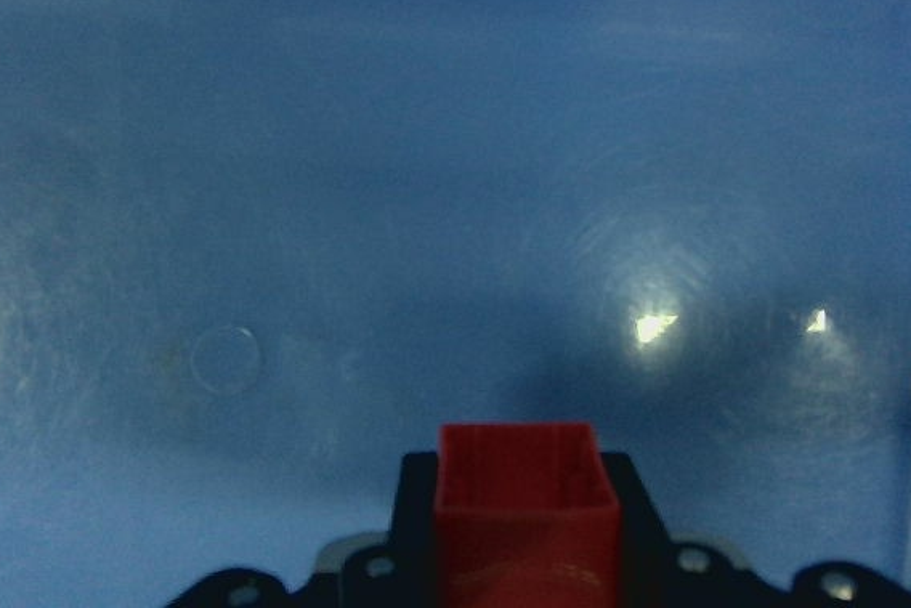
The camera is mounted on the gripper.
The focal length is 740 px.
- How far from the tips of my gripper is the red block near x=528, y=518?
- 1.3 in
